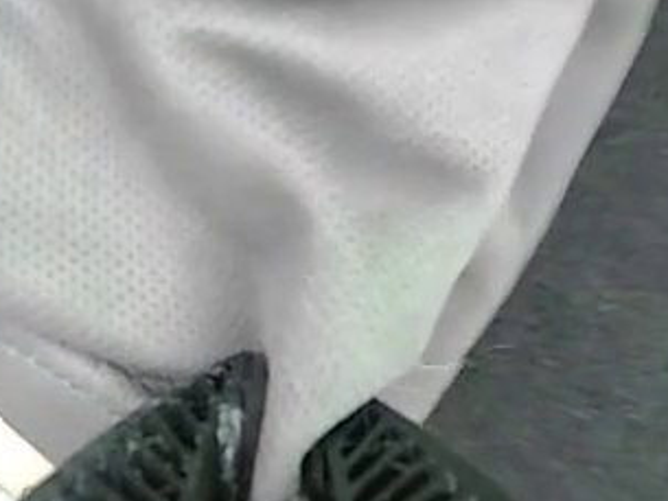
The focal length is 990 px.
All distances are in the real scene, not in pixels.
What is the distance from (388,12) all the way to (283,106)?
0.02m

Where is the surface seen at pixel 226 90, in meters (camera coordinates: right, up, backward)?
(-0.015, 0.023, -0.140)

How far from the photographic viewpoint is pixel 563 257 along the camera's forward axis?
0.607 ft

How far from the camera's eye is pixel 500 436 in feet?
0.69

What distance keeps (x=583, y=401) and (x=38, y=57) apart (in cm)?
12.3

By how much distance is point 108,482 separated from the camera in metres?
0.10

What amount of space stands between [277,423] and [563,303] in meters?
0.08

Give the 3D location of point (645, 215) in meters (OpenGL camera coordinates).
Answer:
(0.054, 0.006, -0.176)

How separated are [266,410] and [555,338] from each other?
0.08 metres

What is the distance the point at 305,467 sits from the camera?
125 millimetres

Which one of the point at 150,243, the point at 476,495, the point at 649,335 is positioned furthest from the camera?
the point at 649,335

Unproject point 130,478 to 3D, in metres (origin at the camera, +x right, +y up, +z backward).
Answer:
(-0.022, -0.024, -0.107)

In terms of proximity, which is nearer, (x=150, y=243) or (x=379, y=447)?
(x=379, y=447)

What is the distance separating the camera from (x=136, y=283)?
0.478ft

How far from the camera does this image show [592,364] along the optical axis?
195 millimetres

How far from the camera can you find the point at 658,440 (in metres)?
0.20

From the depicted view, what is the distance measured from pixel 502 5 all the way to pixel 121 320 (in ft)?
0.24

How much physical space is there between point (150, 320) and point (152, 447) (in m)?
0.03

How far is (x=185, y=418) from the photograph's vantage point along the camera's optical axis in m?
0.12

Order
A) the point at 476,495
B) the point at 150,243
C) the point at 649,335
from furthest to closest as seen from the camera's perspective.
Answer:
the point at 649,335
the point at 150,243
the point at 476,495

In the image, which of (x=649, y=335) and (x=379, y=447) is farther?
(x=649, y=335)

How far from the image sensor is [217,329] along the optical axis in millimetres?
146
